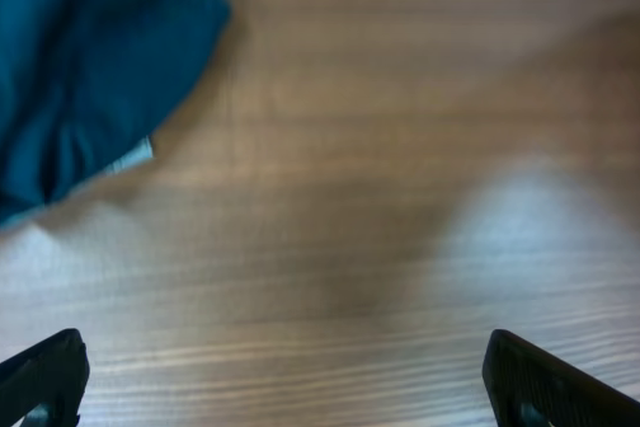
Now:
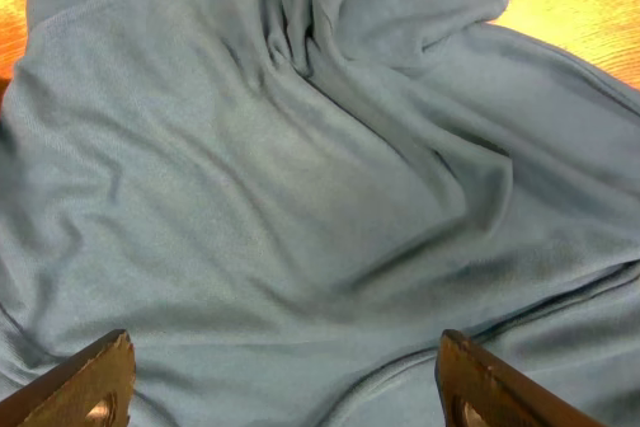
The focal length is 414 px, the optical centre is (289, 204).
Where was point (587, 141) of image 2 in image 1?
[607, 189]
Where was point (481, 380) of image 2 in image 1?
on the gripper
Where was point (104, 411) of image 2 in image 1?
on the gripper
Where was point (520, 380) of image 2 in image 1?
on the gripper
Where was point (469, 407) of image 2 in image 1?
on the gripper
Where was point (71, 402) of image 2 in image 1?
on the gripper
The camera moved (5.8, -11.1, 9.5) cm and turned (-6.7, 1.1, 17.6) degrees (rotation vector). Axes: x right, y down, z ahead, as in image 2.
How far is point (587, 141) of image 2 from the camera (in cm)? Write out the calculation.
In image 1: (607, 189)
Lens distortion: small
With the camera's turn undone = (607, 189) rotated by (6.7, -1.1, -17.6) degrees = (575, 46)
Disparity in y = 46 − 141 = -95 px
Pixels from centre = 46 − 204 = -158 px
Depth = (focal length × move down − pixels from centre × move ahead) / disparity = (414 × (-11.1) − (-158) × 9.5) / (-95) = (-4595.4 − (-1501)) / (-95) = -3094.4 / (-95) = 32.6 cm
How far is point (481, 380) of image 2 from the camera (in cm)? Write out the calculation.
In image 1: it moves with the camera, so can't triangulate
Depth ≈ 7.4 cm
